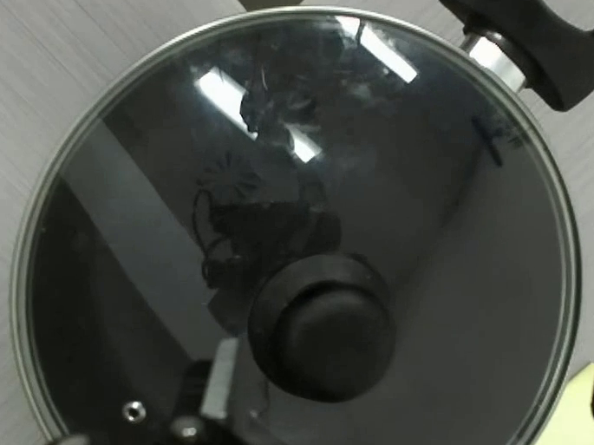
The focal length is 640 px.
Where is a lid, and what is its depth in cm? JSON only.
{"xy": [308, 142], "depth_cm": 25.6}
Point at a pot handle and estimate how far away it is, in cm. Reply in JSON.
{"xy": [565, 57], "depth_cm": 26.8}
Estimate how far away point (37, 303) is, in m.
0.262
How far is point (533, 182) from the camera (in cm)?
27.0
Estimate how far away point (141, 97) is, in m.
0.251
